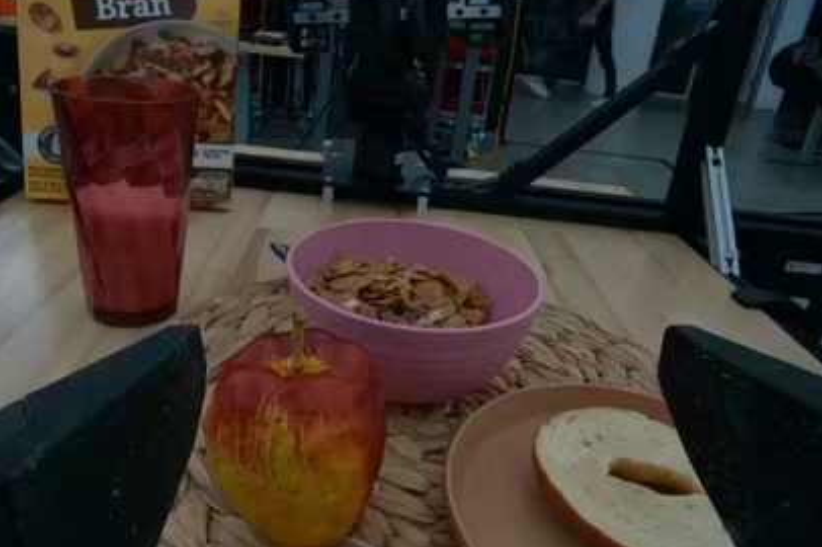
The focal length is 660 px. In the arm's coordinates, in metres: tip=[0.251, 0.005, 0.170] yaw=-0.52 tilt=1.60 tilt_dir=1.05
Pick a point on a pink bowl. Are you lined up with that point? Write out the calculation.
Pink bowl: pixel (436, 361)
Spot straight below the gripper: below the image
Error right in the image ≈ 0.027 m
Error up in the image ≈ 0.199 m
Image right, in the arm's axes = (cos(yaw), sin(yaw)) = (cos(-0.52), sin(-0.52)) = (0.868, -0.497)
Image up, in the arm's axes = (-sin(yaw), cos(yaw)) = (0.497, 0.868)
Move = error right × image right + error up × image up = 0.027 × (0.868, -0.497) + 0.199 × (0.497, 0.868) = (0.122, 0.159) m
New position = tip + move = (0.251, 0.005) + (0.122, 0.159) = (0.373, 0.164) m
Length of the move = √(0.122² + 0.159²) = 0.200 m
Lined up (within 0.02 m)? 0.200 ≥ 0.02, so no
